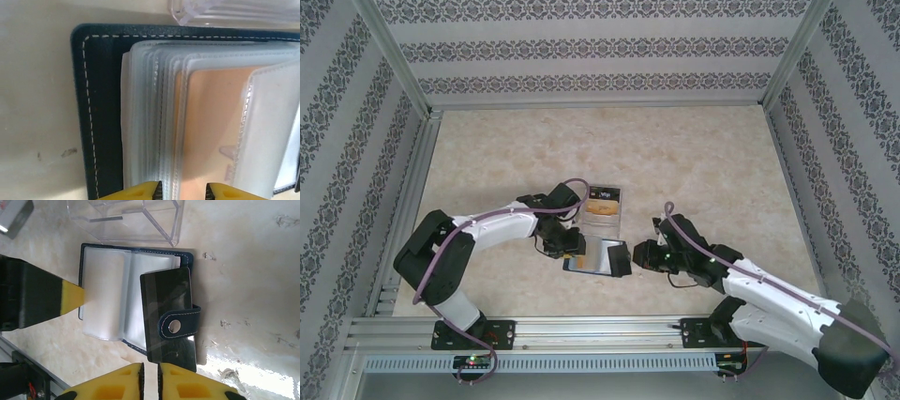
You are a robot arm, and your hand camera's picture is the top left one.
Prompt: Should the hand be moved left or right to match up with the peach card seen at (212, 143)?
Response: Right, as far as I can tell.

Prompt: What depth would a depth sensor at the camera report for the card holder seen at (101, 113) in cm?
Response: 8.2 centimeters, roughly.

Prompt: Estimate the sideways and vertical offset of the card holder seen at (101, 113) from the gripper's line of sight. Measure in cm.
Response: About 3.0 centimeters to the left and 3.4 centimeters up.

Prompt: How far is the peach card seen at (212, 143) in front of your fingers, counting only the gripper's forward direction in cm?
Response: Looks like 1.1 centimeters.

Prompt: Where does the peach card seen at (212, 143) lie vertically with respect to the gripper's line of approach, according to the wrist camera in cm?
Response: About 1.7 centimeters up.

